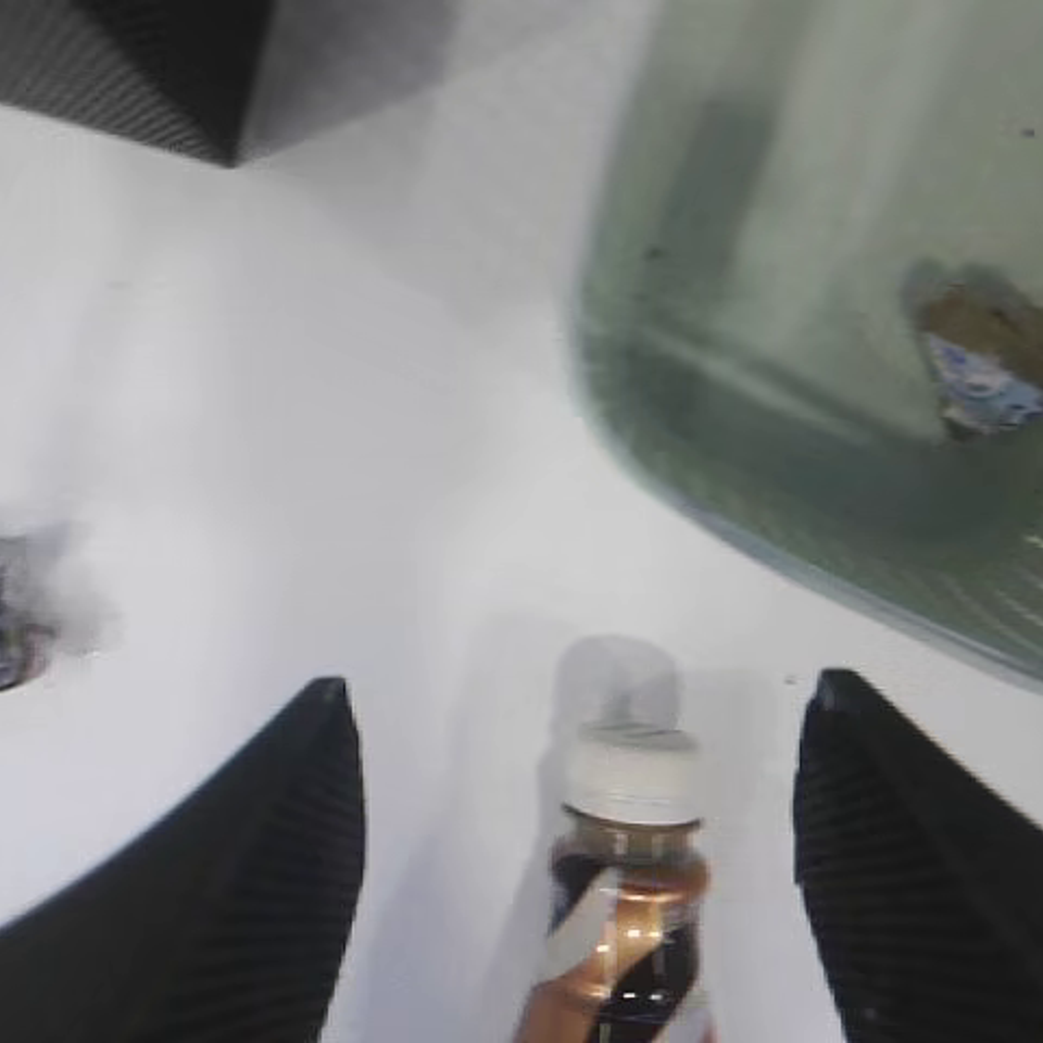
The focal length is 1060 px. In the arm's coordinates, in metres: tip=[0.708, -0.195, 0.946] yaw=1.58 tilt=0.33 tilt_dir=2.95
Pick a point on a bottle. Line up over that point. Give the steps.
Bottle: pixel (618, 978)
Spot straight below the gripper: (526, 516)
Gap right in the image ≈ 0.016 m
Gap up in the image ≈ -0.094 m
Image right, in the arm's axes = (cos(yaw), sin(yaw)) = (cos(1.58), sin(1.58)) = (-0.009, 1.000)
Image up, in the arm's axes = (-sin(yaw), cos(yaw)) = (-1.000, -0.009)
Move = gap right * image right + gap up * image up = 0.016 * (-0.009, 1.000) + (-0.094) * (-1.000, -0.009) = (0.094, 0.017) m
New position = tip + move = (0.708, -0.195) + (0.094, 0.017) = (0.802, -0.178) m
Distance to move = sqrt(0.094^2 + 0.017^2) = 0.096 m
Lined up to begin with (within 0.02 m)? 0.096 >= 0.02, so no
